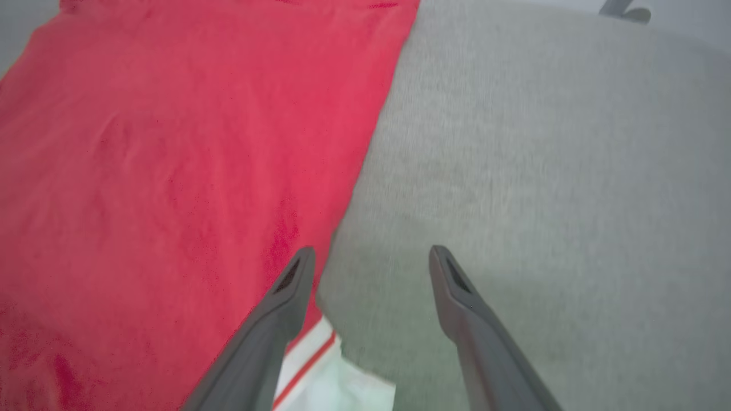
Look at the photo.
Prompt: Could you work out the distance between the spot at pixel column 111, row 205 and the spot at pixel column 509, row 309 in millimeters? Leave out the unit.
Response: 289

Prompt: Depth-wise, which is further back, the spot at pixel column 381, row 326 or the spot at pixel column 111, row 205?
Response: spot at pixel column 111, row 205

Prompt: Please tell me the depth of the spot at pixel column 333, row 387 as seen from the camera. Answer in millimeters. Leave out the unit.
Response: 154

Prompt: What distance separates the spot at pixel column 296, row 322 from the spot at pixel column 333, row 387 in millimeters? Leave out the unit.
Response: 96

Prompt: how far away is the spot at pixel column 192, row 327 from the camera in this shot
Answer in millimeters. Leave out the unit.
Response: 177

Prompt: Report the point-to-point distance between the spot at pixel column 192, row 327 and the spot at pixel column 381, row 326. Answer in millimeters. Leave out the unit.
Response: 121

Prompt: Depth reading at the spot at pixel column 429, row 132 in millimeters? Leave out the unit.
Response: 217

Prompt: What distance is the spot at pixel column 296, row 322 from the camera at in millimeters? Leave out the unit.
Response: 84

